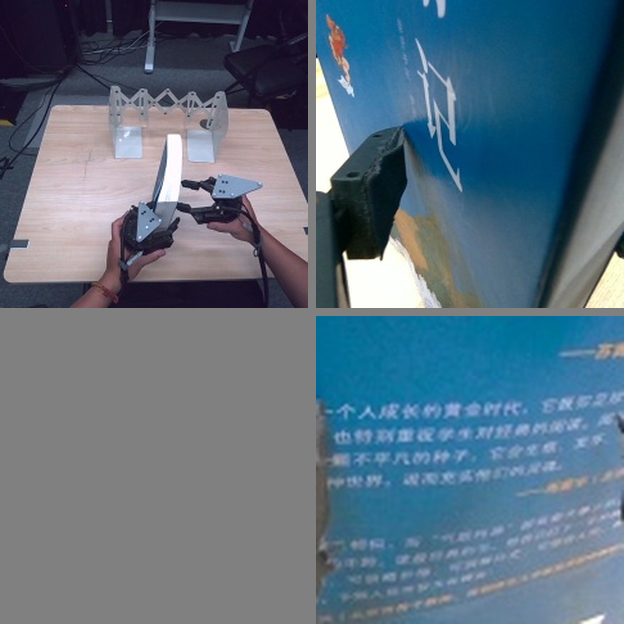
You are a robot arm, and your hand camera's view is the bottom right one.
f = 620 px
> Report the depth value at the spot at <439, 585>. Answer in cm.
16 centimeters
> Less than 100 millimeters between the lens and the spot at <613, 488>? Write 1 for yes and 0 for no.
0
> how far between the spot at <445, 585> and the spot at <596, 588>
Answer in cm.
6 centimeters
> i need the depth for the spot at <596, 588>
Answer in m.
0.20 meters
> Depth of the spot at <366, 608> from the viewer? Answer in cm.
16 centimeters
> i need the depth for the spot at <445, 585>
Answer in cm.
16 centimeters
